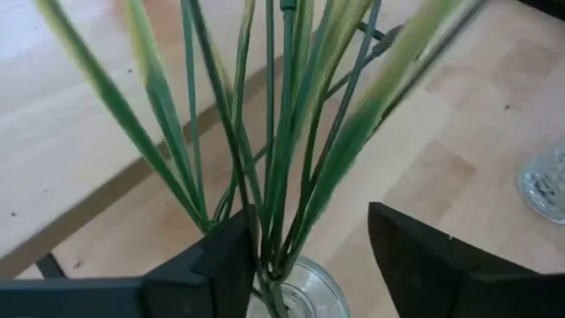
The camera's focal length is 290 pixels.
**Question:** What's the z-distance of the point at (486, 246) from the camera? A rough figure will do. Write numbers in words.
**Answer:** Two hundred twenty-nine millimetres

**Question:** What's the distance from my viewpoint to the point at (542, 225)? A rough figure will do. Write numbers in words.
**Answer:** Two hundred thirty-eight millimetres

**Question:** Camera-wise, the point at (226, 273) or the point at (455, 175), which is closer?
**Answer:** The point at (226, 273)

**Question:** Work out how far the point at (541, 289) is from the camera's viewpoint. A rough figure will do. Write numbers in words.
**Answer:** Forty-one millimetres

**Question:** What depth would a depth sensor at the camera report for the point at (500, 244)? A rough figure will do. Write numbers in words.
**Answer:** Two hundred thirty millimetres

